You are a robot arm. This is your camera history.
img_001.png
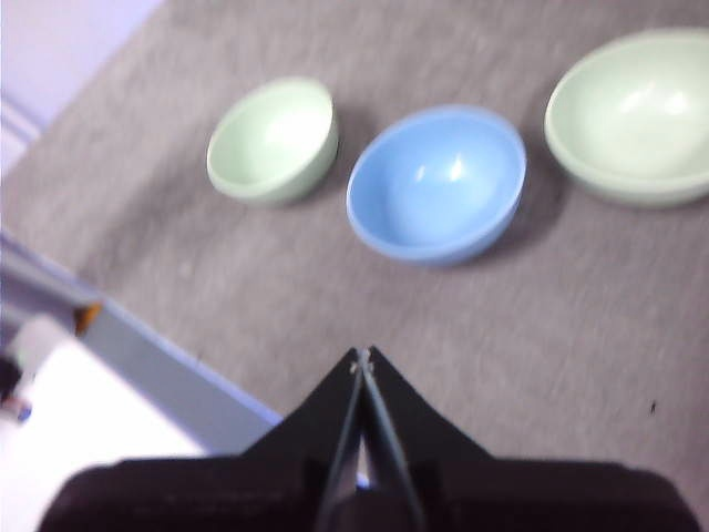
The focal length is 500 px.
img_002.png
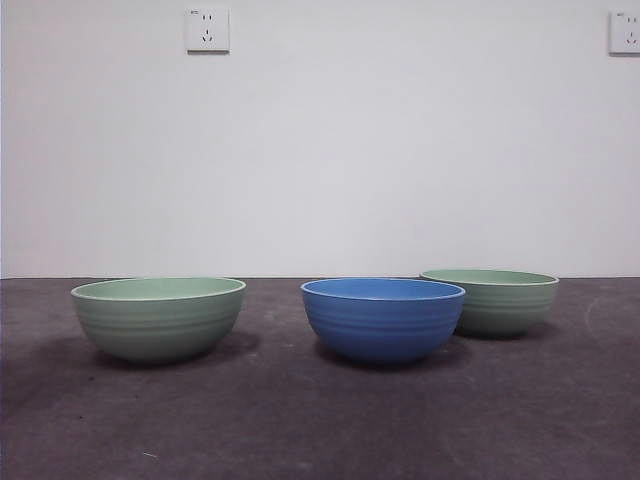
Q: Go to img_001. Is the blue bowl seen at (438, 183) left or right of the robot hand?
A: Right!
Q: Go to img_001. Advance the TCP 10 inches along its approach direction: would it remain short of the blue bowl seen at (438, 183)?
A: yes
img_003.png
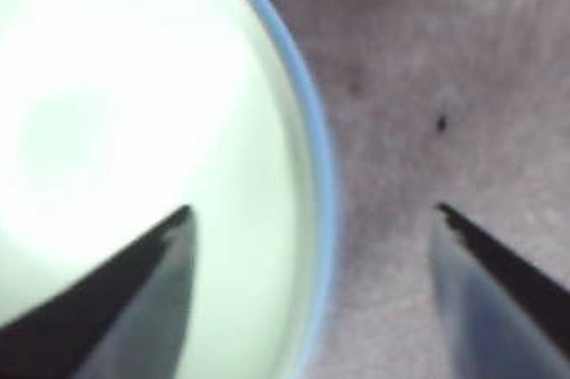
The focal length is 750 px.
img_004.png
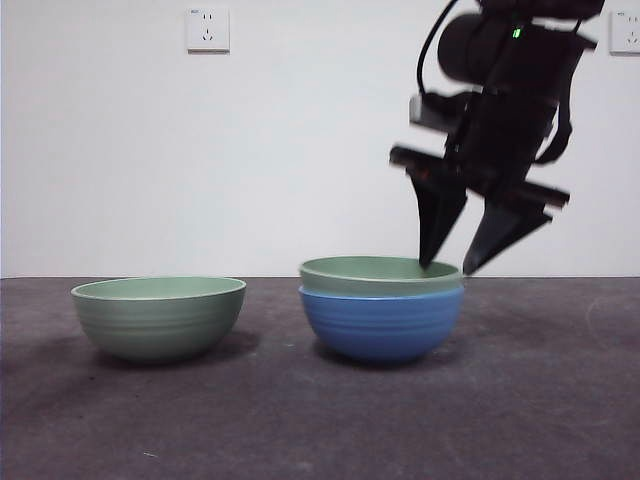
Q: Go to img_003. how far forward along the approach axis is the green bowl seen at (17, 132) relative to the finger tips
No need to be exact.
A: 3 inches along the approach axis.
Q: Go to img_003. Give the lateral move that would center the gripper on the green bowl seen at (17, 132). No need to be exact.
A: Roughly 3 inches left.
